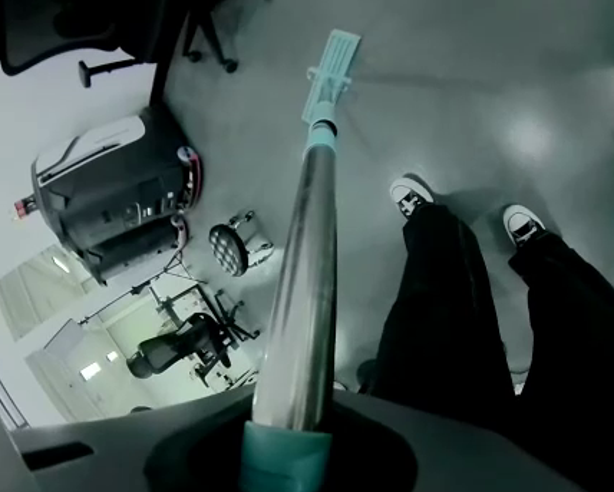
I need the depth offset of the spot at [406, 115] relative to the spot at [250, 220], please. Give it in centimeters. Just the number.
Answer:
-70
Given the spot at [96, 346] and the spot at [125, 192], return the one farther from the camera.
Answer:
spot at [96, 346]
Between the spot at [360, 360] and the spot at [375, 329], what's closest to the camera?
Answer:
spot at [375, 329]
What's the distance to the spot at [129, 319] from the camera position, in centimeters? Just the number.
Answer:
523
